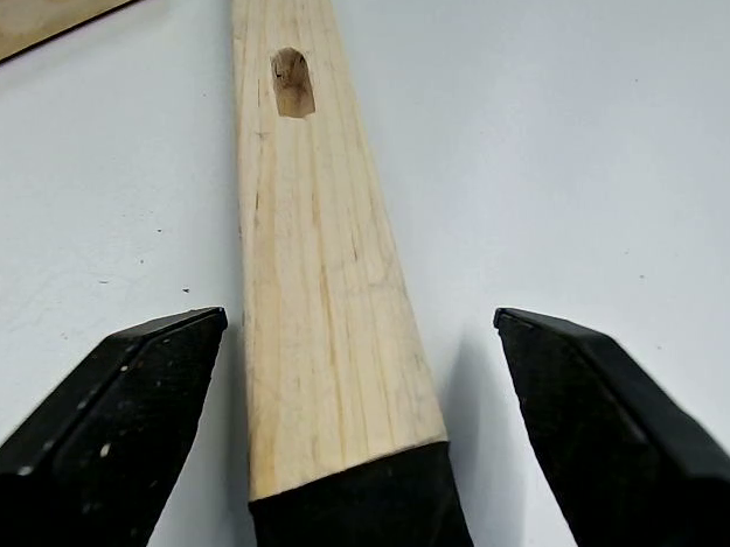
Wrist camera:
Along the camera's viewing axis, the spot at pixel x=314, y=147 is 106mm out.
Relative to the camera, the spot at pixel x=348, y=365 sits at a depth of 75mm.
Seen from the camera, the spot at pixel x=352, y=265 lies at a depth of 86mm.
Along the camera's viewing axis, the spot at pixel x=355, y=250 is 88mm out.
In the real scene, the spot at pixel x=355, y=250 and the spot at pixel x=313, y=405 are separated by 38mm, point to point.
The spot at pixel x=348, y=365 and the spot at pixel x=352, y=265 sit about 24mm from each other.
The vector from the spot at pixel x=252, y=409 to the spot at pixel x=314, y=147 has a length of 74mm.
